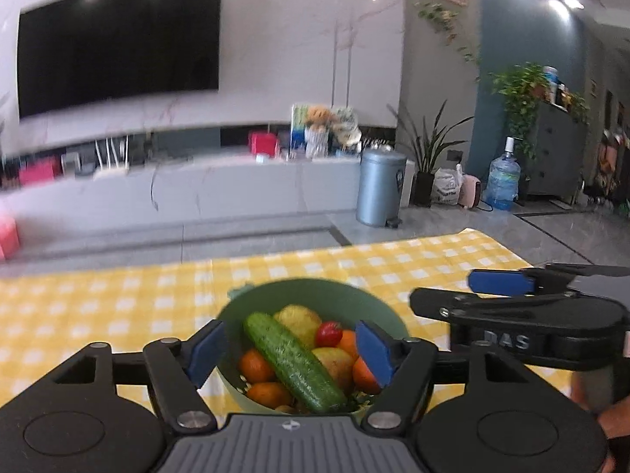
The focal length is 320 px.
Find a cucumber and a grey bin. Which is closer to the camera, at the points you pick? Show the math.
Cucumber: pixel (291, 360), depth ~ 26.7 cm
Grey bin: pixel (380, 186), depth ~ 164.1 cm
Depths: 26.7 < 164.1
Closer: cucumber
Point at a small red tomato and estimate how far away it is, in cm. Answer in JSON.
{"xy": [329, 332], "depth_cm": 32.6}
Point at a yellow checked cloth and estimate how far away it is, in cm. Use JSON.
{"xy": [72, 319], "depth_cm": 39.7}
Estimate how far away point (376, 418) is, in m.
0.06
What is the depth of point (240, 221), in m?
1.75
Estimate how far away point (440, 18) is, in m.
1.70
